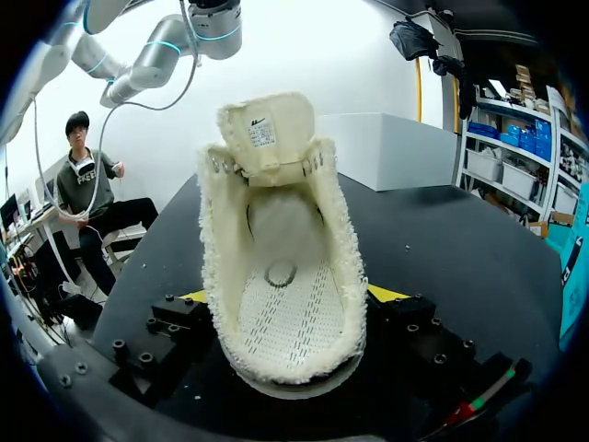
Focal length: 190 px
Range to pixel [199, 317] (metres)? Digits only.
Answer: 0.072
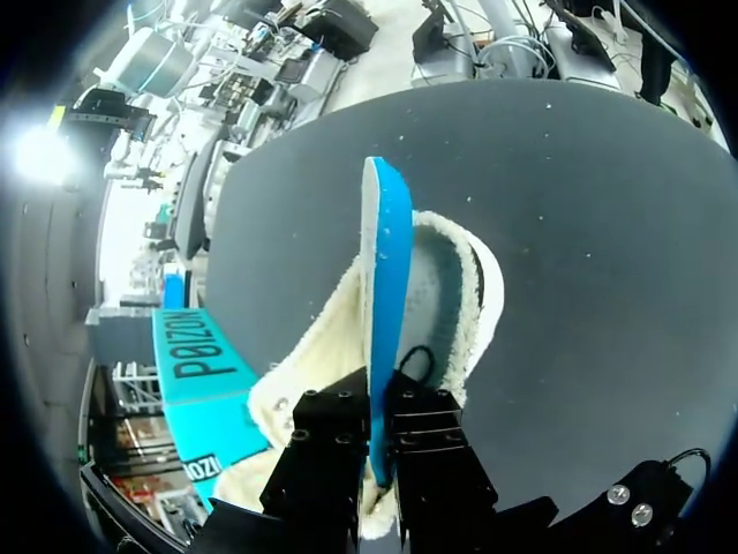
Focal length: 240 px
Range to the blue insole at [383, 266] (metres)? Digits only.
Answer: 0.089
